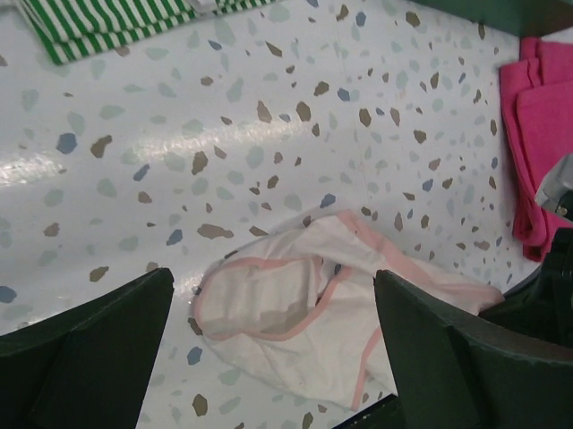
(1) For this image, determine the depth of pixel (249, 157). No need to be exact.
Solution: 31cm
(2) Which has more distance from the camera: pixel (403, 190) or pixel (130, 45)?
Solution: pixel (403, 190)
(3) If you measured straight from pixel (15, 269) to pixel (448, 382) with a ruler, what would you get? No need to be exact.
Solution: 28cm
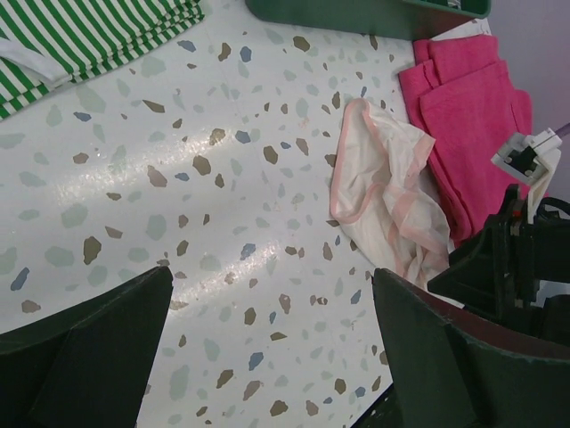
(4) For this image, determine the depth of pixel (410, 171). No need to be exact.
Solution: 39cm
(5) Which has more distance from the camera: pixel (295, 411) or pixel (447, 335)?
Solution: pixel (295, 411)
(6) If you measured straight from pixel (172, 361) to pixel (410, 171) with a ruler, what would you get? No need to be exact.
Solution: 31cm
